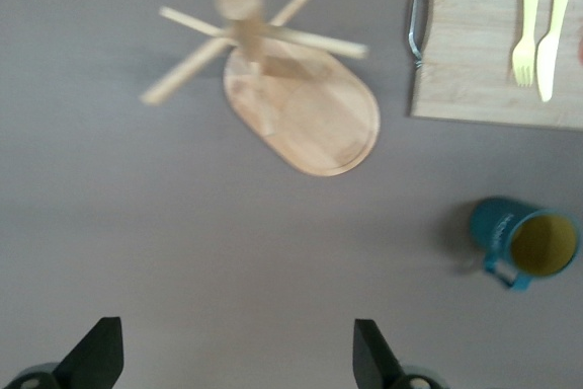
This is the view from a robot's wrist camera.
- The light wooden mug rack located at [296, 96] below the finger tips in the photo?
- no
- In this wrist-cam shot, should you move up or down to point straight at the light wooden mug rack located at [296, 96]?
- up
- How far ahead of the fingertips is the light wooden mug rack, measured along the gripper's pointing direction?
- 35.4 cm
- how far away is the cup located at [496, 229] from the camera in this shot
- 47.3 cm
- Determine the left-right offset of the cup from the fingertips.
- 29.4 cm right
